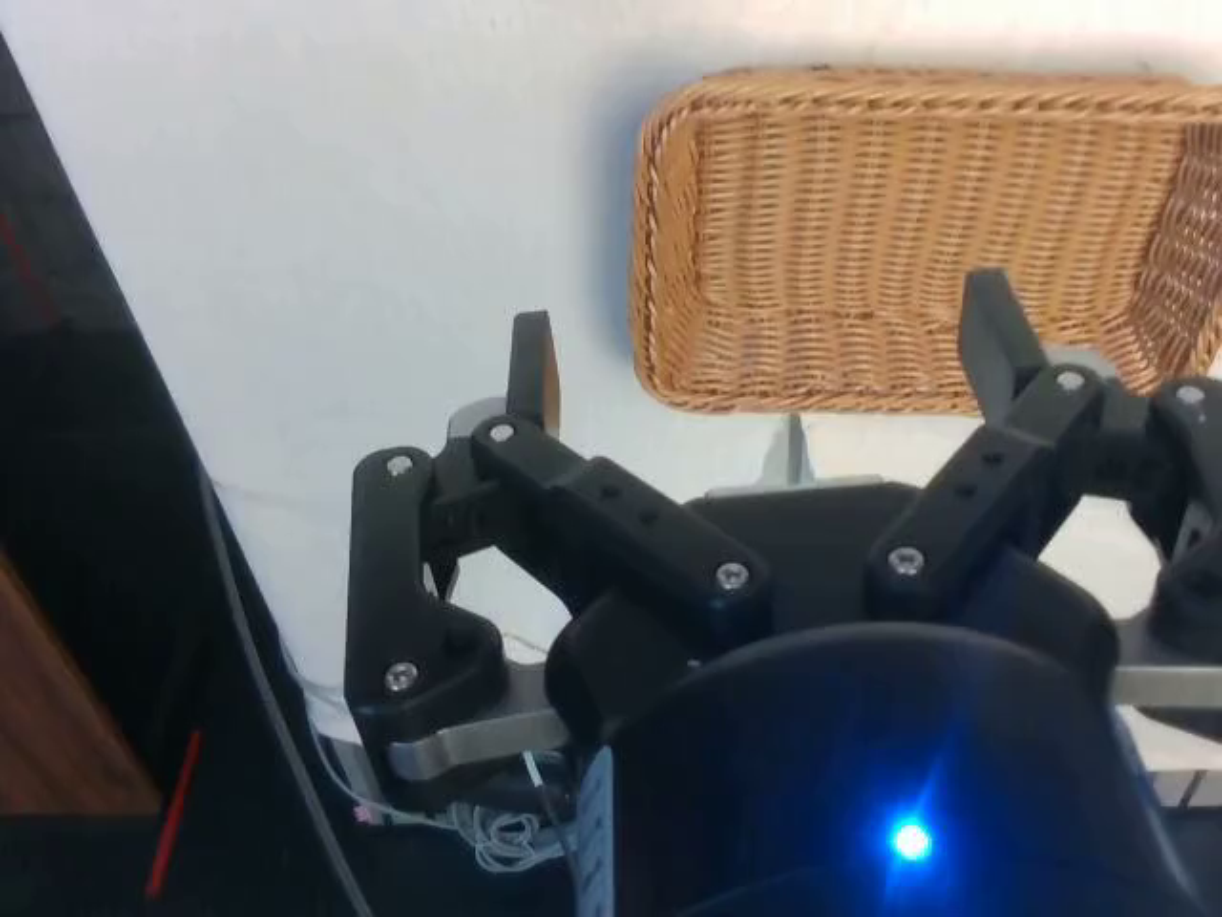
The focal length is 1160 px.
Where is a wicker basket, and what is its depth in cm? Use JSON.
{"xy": [821, 209], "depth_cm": 59.2}
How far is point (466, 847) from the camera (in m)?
1.128
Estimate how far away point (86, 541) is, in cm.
139.2
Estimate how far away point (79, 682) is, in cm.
100.0
